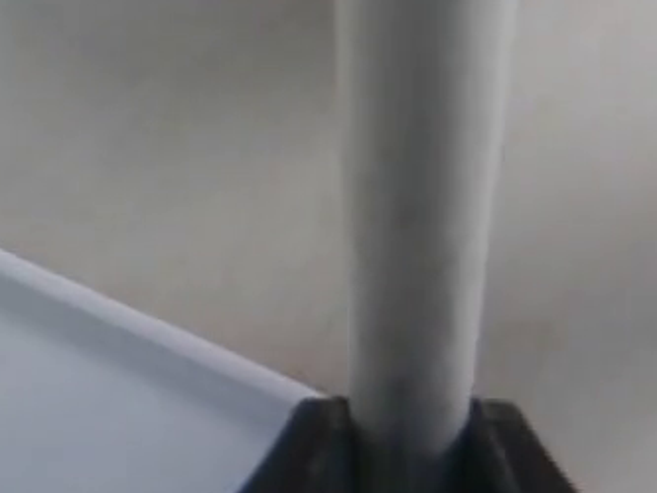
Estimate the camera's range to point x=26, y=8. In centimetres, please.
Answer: Roughly 29.9 cm.
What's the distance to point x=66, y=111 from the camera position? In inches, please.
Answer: Roughly 11.9 in from the viewpoint.
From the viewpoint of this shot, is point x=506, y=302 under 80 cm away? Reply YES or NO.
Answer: YES
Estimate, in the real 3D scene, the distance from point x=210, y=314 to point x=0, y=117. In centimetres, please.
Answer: I'd say 8.6 cm.
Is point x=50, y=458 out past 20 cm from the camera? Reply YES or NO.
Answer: YES
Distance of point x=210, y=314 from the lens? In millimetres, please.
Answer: Point x=210, y=314 sits about 306 mm away.
